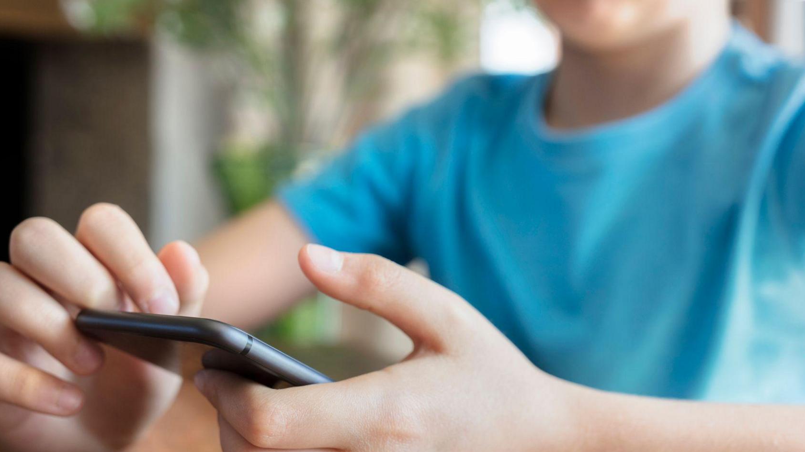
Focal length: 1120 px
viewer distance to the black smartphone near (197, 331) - 33.3 centimetres
